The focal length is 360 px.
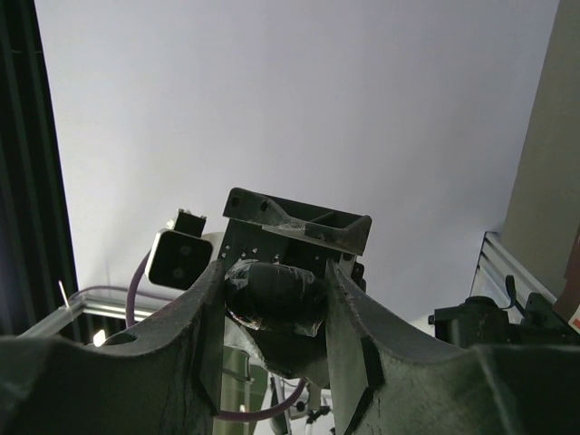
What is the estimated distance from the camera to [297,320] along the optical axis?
12.1cm

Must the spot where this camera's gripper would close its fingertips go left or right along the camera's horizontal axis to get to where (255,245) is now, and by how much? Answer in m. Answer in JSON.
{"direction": "left", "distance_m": 0.020}

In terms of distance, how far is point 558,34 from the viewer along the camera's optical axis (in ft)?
1.660

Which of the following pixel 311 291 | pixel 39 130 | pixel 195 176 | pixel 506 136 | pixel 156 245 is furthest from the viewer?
pixel 39 130

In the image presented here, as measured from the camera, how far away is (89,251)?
855mm

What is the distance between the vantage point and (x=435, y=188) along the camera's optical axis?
67.7 cm

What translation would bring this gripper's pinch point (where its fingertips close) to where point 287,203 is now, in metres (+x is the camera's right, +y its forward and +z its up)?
(0.002, 0.096, 0.032)

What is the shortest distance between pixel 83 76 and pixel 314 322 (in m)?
0.796

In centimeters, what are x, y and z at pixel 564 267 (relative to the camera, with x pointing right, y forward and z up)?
(34.7, 44.4, -6.0)

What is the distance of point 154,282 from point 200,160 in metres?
0.502

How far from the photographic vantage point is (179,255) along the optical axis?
0.897ft

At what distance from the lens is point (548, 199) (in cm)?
49.1

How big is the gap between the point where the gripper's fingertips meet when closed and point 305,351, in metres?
0.042

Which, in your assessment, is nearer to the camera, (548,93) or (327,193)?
(548,93)

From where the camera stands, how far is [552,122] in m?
0.501

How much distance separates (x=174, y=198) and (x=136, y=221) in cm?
11.7

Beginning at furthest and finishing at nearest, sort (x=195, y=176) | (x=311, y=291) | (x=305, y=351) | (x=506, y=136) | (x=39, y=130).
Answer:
(x=39, y=130) → (x=195, y=176) → (x=506, y=136) → (x=305, y=351) → (x=311, y=291)

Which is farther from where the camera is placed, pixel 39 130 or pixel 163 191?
pixel 39 130

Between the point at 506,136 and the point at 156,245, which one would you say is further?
the point at 506,136

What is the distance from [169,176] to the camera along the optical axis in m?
0.753

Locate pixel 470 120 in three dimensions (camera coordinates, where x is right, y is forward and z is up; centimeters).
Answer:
(32.1, 62.6, 17.8)

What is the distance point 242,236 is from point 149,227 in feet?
2.034

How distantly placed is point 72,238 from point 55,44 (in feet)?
1.399

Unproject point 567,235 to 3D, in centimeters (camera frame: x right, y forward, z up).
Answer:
(35.1, 44.4, -1.9)

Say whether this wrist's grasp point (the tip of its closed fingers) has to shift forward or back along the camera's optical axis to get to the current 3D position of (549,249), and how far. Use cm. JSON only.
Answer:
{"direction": "forward", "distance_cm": 32.9}

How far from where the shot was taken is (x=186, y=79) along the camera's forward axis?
0.680m

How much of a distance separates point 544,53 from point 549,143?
17.7 cm
